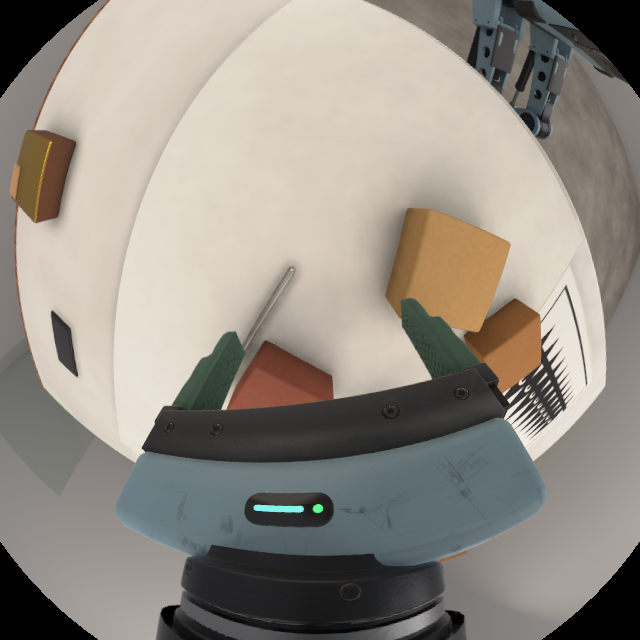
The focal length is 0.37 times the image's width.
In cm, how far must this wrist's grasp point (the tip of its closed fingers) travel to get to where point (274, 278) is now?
8.9

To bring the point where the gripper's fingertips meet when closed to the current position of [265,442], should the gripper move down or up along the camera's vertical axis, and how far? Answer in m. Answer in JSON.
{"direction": "down", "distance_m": 0.026}

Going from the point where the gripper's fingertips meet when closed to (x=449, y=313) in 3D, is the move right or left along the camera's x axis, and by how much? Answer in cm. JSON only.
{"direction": "right", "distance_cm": 11.1}

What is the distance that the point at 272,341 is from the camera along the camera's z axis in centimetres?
24.9

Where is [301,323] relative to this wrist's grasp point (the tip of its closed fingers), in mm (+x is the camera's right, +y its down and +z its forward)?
(-18, -2, 86)

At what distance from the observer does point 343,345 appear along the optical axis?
25.1 centimetres

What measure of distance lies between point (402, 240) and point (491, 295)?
3.76 inches

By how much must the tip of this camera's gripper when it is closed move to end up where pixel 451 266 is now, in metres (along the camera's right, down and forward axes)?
(0.103, -0.047, 0.007)

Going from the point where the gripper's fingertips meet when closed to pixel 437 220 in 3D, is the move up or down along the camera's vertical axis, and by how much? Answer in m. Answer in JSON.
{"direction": "up", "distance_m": 0.077}

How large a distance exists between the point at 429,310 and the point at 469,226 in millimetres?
76

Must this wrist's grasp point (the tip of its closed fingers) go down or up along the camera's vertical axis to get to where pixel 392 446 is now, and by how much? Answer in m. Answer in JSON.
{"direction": "down", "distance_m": 0.023}

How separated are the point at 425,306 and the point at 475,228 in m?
0.076

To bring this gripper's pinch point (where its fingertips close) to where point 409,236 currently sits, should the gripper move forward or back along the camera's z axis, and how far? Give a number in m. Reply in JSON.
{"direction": "forward", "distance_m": 0.022}

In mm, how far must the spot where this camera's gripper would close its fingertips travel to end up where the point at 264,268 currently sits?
96

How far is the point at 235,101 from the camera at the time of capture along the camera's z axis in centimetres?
13.7

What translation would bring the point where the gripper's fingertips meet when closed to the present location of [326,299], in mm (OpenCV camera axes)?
(8, -26, 74)

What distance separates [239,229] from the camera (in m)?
0.196

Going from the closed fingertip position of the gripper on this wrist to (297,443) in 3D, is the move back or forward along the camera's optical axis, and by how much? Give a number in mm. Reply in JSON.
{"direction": "back", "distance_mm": 100}

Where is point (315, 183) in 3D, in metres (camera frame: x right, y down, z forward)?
(-0.004, -0.117, 0.178)

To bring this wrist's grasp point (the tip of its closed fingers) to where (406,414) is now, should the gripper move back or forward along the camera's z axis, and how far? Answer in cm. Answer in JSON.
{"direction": "back", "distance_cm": 9.9}
